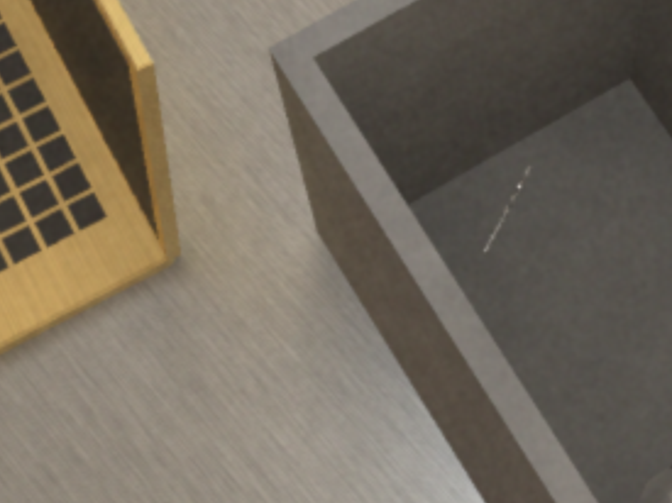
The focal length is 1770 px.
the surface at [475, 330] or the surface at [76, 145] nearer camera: The surface at [475, 330]
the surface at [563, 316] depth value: 90.6 cm
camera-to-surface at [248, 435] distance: 90.2 cm
